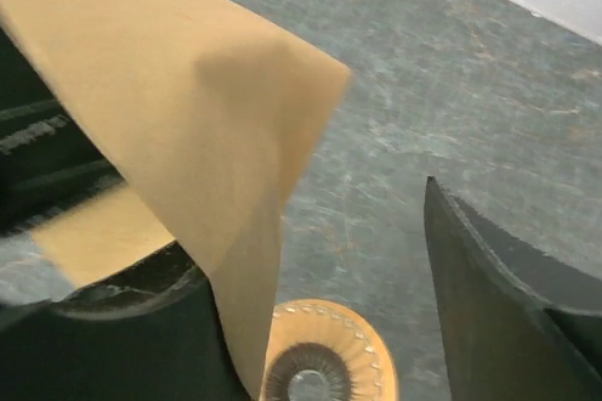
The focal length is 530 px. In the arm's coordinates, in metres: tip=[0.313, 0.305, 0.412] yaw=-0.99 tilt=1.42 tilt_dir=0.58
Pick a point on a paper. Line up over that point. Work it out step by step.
Paper: at (198, 92)
Spot straight below the gripper: (353, 336)
Offset right in the image ~ -0.031 m
Offset up in the image ~ 0.001 m
Image right, in the arm's axes = (cos(yaw), sin(yaw)) = (cos(-0.99), sin(-0.99)) = (0.549, -0.836)
Image up, in the arm's axes = (-sin(yaw), cos(yaw)) = (0.836, 0.549)
Move = offset right * image right + offset up * image up = -0.031 * (0.549, -0.836) + 0.001 * (0.836, 0.549) = (-0.016, 0.026) m
New position = tip + move = (0.313, 0.305) + (-0.016, 0.026) = (0.297, 0.331) m
Length of the move = sqrt((-0.016)**2 + 0.026**2) = 0.031 m
Lined up already (within 0.02 m)? 0.031 >= 0.02, so no
